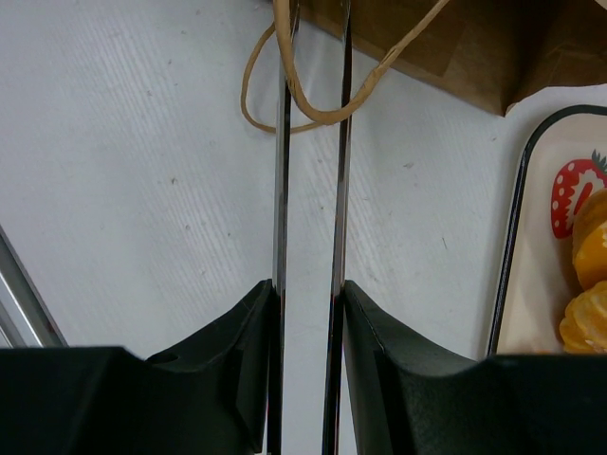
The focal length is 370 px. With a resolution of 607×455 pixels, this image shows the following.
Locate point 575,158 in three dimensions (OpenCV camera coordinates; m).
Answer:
(0.192, -0.054, 0.268)

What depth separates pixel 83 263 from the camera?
0.248 metres

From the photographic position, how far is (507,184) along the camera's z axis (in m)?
0.270

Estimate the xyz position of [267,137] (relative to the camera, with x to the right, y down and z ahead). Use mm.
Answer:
(-29, -63, 249)

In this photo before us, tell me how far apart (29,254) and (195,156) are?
0.418 feet

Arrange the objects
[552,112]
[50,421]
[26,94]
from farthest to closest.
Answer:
[552,112], [26,94], [50,421]

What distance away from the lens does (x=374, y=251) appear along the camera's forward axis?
0.267m

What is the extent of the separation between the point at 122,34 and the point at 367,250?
0.696ft

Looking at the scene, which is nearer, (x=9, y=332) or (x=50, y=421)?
(x=50, y=421)

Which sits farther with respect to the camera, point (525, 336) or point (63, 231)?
point (525, 336)

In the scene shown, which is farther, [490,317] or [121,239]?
[490,317]

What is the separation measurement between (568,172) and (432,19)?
0.148 meters

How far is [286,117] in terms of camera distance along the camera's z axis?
246 mm

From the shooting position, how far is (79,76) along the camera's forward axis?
232 millimetres

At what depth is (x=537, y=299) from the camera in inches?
11.09

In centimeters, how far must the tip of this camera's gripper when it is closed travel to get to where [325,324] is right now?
13.1

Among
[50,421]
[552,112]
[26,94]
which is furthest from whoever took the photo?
[552,112]

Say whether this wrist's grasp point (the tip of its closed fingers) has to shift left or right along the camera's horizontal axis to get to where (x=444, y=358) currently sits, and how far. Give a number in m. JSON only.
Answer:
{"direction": "right", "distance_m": 0.029}

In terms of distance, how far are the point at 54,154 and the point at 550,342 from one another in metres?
0.378

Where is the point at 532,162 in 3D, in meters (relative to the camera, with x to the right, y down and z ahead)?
(0.159, -0.051, 0.265)

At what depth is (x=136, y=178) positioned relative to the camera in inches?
9.60

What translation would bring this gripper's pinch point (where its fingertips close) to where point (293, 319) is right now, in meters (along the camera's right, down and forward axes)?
(-0.011, 0.044, 0.119)

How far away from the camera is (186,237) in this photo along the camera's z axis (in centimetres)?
25.2

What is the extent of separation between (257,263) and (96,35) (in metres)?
0.176

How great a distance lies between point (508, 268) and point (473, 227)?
0.037 metres

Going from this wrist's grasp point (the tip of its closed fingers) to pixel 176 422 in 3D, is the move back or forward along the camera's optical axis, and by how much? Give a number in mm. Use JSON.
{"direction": "back", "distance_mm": 100}

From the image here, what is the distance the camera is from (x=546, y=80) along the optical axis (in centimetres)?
25.2
